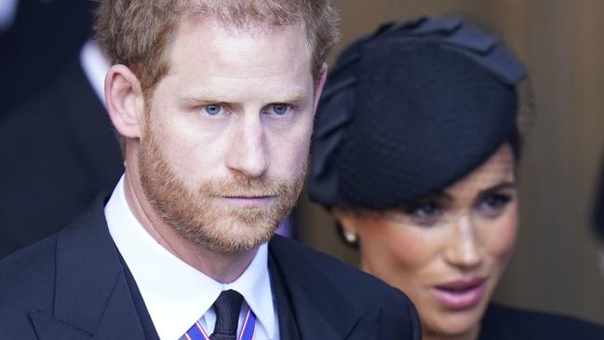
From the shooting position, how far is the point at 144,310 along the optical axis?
5125mm

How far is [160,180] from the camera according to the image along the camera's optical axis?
498 centimetres

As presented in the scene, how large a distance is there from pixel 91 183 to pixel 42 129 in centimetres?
24

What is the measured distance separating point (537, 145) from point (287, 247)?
4.20 m

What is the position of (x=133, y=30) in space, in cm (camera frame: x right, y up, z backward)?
(-31, 26, -511)

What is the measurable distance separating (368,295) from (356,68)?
1.58 m

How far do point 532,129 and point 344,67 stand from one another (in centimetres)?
256

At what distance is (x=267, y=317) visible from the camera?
539 centimetres

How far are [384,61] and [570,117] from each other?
275cm

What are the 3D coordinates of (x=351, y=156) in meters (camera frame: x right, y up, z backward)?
(0.13, 0.03, -7.16)

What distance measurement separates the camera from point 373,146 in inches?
279

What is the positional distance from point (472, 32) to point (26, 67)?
5.08ft

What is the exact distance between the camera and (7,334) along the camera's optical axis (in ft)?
15.9

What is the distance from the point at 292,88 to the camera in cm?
501

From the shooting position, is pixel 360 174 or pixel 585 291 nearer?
pixel 360 174

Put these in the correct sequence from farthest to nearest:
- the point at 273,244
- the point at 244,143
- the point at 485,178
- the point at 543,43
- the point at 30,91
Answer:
the point at 543,43 > the point at 30,91 > the point at 485,178 > the point at 273,244 > the point at 244,143

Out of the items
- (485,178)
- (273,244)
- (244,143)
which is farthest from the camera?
(485,178)

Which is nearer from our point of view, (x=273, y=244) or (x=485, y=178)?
(x=273, y=244)

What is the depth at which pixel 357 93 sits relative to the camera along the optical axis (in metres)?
7.22

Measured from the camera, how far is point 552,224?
1002cm

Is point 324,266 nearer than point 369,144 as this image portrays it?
Yes

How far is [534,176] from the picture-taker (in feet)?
32.9

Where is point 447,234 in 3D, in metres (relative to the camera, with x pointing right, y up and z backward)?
(0.37, -0.16, -7.04)
